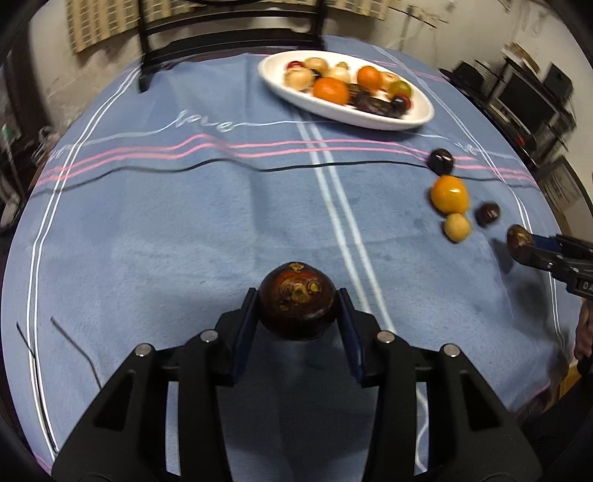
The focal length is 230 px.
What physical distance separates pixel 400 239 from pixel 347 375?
0.375 ft

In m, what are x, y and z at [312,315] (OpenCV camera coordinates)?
(0.008, 0.037, 0.100)

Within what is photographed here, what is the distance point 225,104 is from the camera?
237 mm

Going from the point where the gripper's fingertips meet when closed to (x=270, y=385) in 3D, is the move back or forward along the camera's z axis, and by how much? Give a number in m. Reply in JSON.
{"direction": "back", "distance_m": 0.020}

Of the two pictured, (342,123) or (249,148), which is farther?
(342,123)

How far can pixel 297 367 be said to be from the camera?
118 mm

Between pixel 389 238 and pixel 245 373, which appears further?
pixel 389 238

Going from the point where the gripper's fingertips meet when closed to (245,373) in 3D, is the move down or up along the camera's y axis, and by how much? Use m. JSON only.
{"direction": "down", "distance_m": 0.046}

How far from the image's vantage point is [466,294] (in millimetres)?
151

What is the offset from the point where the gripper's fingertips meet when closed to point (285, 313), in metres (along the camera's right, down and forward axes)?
(-0.004, 0.001, -0.031)

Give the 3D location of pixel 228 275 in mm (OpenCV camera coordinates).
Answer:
(-44, 26, 141)

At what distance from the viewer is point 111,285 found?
0.122m

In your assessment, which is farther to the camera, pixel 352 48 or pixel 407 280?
pixel 352 48

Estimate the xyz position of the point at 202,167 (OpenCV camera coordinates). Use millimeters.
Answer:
(-80, -58, 178)

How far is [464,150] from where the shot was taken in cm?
26.3

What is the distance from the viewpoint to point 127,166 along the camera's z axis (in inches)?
6.75

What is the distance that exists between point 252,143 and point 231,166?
0.143ft

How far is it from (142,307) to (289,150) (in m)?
0.182

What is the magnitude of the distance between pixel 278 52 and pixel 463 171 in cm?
42.2

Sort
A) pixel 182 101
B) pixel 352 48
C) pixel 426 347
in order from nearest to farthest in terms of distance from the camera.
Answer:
pixel 426 347 → pixel 182 101 → pixel 352 48

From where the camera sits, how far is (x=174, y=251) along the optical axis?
14.1 centimetres

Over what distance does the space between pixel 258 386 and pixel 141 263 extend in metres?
0.113

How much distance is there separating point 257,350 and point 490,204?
271 millimetres

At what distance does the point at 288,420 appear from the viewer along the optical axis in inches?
3.91

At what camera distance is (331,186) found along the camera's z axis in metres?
0.193

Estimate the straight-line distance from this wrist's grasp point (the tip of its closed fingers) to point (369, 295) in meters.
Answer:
0.053

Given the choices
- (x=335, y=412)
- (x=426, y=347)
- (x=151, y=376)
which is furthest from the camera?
(x=426, y=347)
